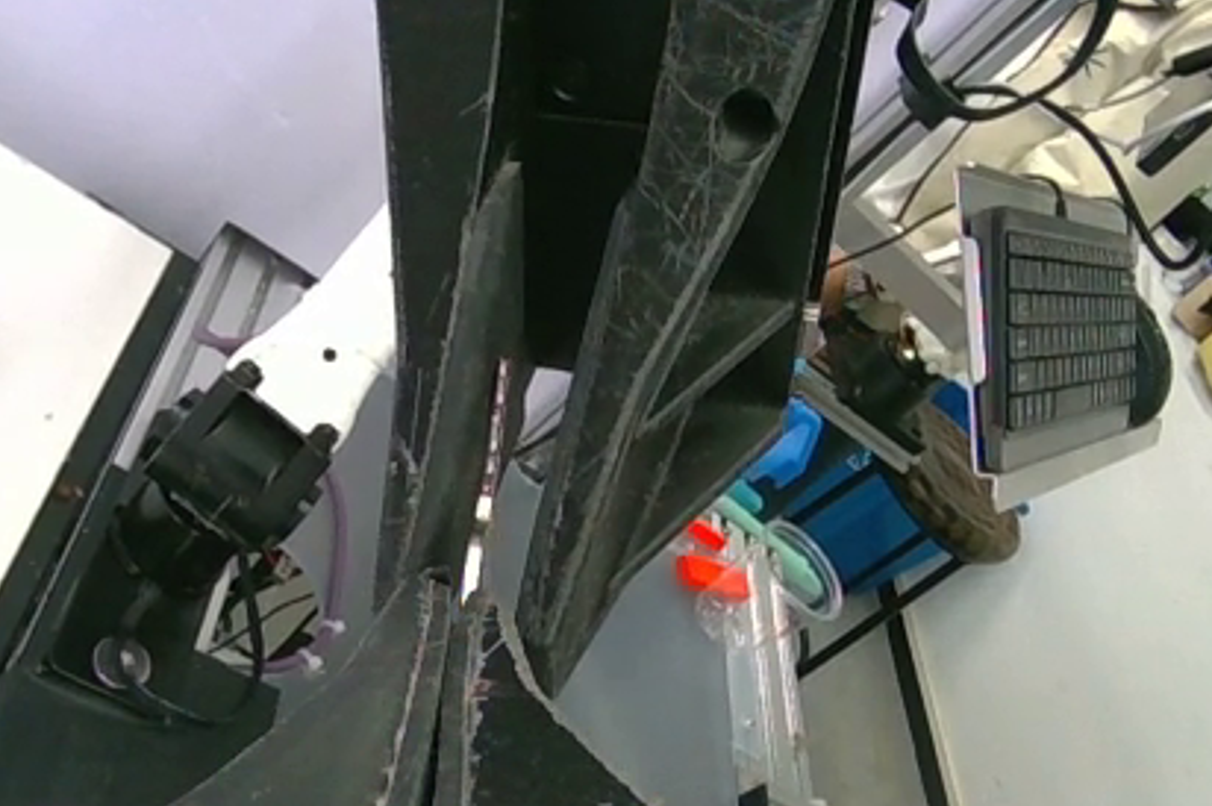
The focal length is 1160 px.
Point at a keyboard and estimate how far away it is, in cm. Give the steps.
Position in the image: (1051, 272)
Edges: (1050, 216), (1063, 451)
Span in pixels = √((1063 − 1050)² + (451 − 216)²) = 235 px
Real span ≈ 14.5 cm
Distance from the camera = focal length × real span ÷ span in pixels = 1160 × 14.5 ÷ 235 = 71.6 cm
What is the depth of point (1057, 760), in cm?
238.8
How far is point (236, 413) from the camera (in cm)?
54.0
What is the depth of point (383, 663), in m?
0.113
